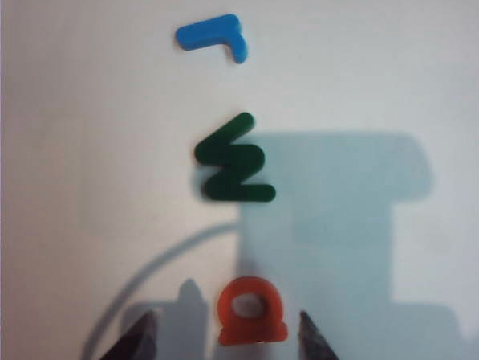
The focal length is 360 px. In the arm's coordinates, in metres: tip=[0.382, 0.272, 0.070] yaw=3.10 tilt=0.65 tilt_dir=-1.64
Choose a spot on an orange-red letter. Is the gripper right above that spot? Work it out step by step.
Orange-red letter: pixel (251, 309)
Going straight down, the gripper lands at: (234, 293)
Error right in the image ≈ 0.005 m
Error up in the image ≈ -0.007 m
Image right, in the arm's axes = (cos(yaw), sin(yaw)) = (cos(3.10), sin(3.10)) = (-0.999, 0.042)
Image up, in the arm's axes = (-sin(yaw), cos(yaw)) = (-0.042, -0.999)
Move = error right × image right + error up × image up = 0.005 × (-0.999, 0.042) + (-0.007) × (-0.042, -0.999) = (-0.005, 0.007) m
Goal = tip + move = (0.382, 0.272) + (-0.005, 0.007) = (0.377, 0.279) m
Distance to move = √((-0.005)² + 0.007²) = 0.009 m
Lined up (within 0.02 m)? 0.009 < 0.02, so yes
